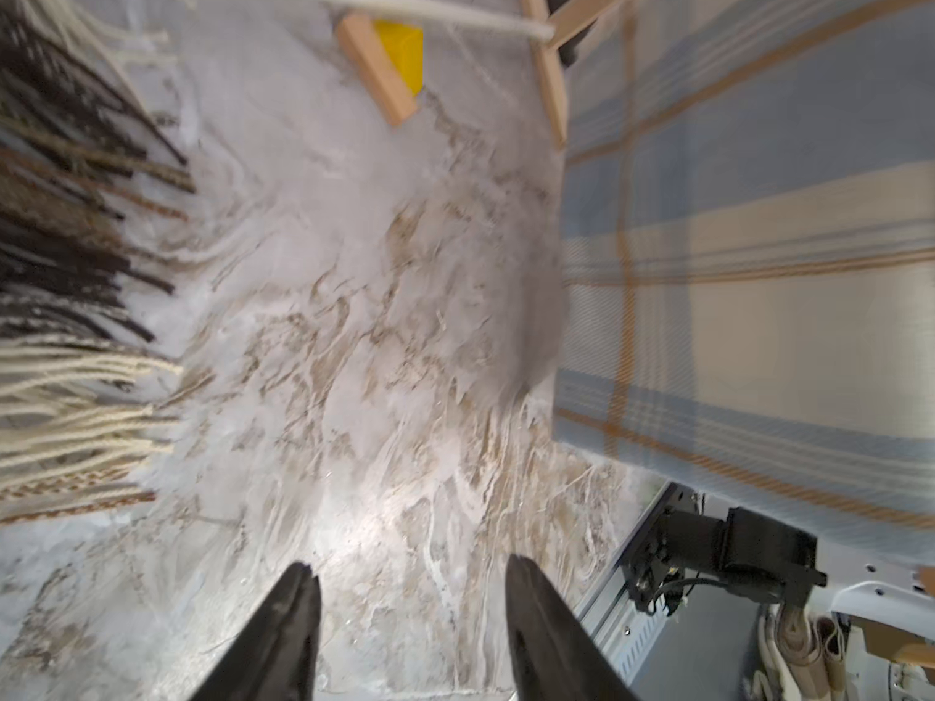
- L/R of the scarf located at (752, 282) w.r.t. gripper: right
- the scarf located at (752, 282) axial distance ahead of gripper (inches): 5
